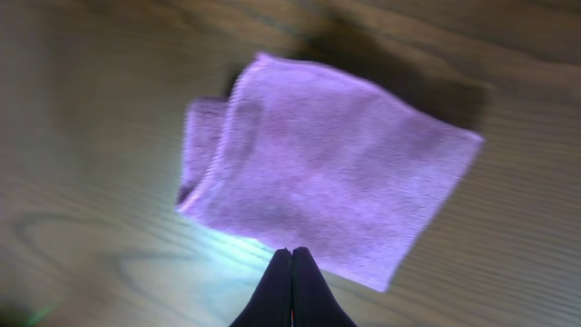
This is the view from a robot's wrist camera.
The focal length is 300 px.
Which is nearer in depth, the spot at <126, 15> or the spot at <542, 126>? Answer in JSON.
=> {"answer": "spot at <542, 126>"}
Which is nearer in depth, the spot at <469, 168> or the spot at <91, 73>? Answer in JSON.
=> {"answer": "spot at <469, 168>"}
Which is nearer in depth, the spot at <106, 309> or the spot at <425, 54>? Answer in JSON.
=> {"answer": "spot at <425, 54>"}
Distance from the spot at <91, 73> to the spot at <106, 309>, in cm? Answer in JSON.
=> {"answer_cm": 23.5}
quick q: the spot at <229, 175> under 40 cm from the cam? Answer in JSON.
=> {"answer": true}
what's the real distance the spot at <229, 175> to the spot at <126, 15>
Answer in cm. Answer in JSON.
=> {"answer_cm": 14.4}
